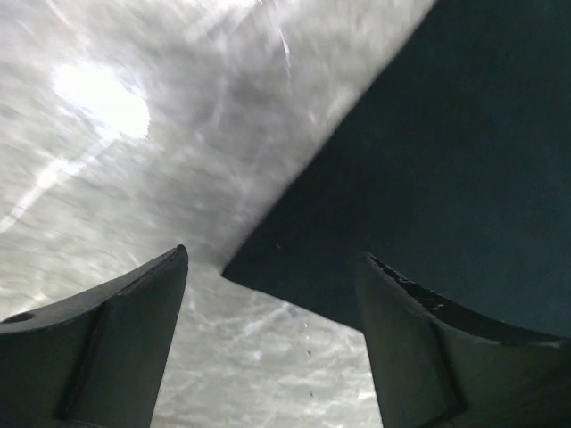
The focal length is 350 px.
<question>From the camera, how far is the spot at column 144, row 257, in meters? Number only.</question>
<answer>0.179</answer>
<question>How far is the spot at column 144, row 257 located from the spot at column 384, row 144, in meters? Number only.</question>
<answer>0.133</answer>
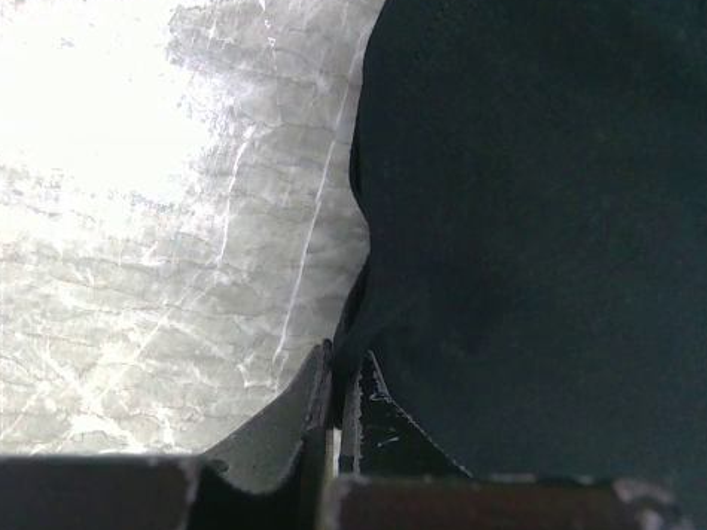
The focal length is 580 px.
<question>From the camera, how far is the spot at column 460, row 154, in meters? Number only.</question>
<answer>0.156</answer>
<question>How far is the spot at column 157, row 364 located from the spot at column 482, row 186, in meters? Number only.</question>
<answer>0.110</answer>
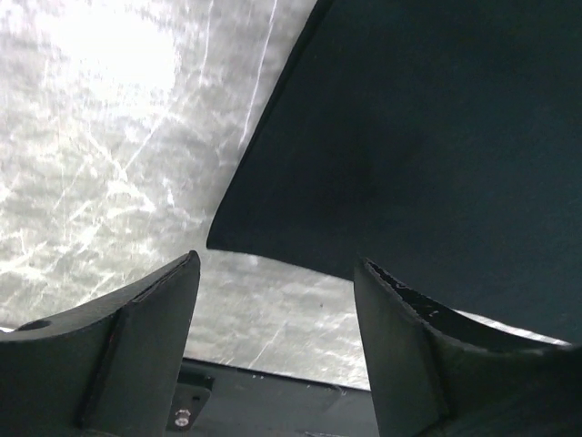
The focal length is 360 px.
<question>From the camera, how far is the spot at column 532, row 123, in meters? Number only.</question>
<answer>0.171</answer>
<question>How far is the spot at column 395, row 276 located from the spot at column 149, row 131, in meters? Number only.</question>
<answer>0.164</answer>
